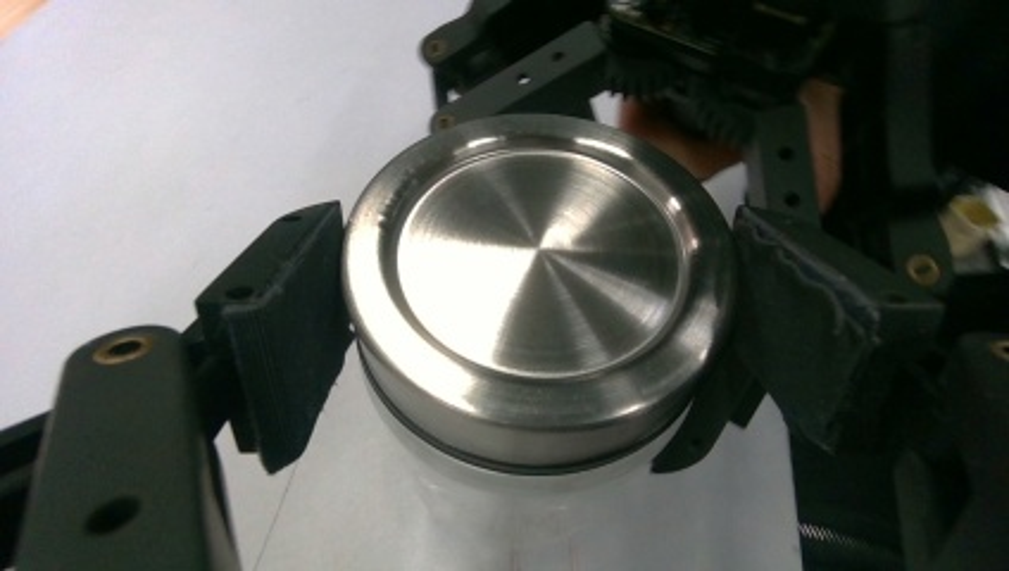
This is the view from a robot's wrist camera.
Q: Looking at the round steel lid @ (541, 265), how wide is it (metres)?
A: 0.065 metres
